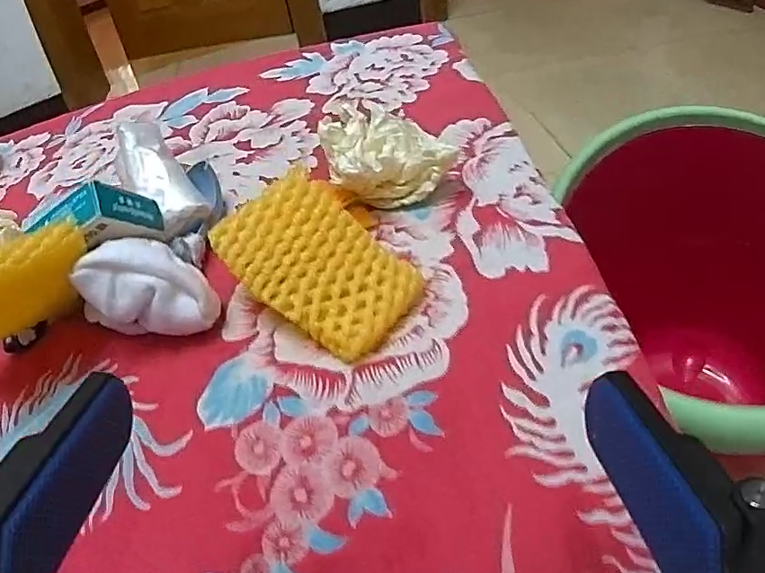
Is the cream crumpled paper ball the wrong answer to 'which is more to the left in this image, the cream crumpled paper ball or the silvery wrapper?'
Yes
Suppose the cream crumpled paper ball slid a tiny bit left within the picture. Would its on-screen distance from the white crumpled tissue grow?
No
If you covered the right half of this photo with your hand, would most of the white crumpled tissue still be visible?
Yes
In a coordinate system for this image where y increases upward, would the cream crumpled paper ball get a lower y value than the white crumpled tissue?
No
